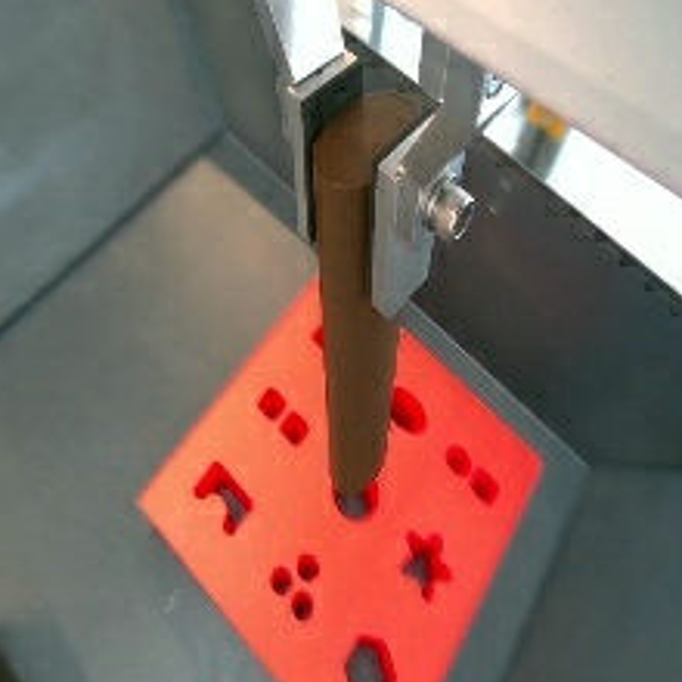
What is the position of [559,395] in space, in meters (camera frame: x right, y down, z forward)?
(0.204, 0.038, 0.451)

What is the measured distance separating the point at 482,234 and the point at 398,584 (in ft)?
0.781

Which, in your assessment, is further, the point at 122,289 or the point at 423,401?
the point at 122,289

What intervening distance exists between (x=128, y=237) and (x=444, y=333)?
342 mm

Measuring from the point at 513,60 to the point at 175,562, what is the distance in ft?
1.303

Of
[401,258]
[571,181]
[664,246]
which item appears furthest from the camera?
[571,181]

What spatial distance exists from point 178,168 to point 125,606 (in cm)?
35.0

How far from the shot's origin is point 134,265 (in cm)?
49.9

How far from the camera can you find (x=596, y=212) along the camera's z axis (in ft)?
1.261

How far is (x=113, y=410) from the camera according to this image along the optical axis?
1.434 ft

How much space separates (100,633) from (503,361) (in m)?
0.392

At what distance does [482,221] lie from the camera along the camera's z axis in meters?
0.433

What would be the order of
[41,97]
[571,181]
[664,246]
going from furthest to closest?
[41,97] → [571,181] → [664,246]

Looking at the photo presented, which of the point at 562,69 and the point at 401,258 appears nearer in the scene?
the point at 562,69

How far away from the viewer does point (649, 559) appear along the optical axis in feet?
1.228

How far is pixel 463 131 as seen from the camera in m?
0.111

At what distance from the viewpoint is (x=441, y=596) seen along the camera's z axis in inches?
13.94

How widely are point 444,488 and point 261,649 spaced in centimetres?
16.4

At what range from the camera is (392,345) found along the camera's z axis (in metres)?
0.180

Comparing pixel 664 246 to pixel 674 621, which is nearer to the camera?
pixel 674 621

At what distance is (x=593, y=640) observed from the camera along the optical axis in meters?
0.360

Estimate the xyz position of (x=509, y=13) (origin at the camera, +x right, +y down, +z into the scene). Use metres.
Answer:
(0.024, -0.035, 0.069)

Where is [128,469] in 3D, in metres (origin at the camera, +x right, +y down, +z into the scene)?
(-0.185, 0.084, 0.419)
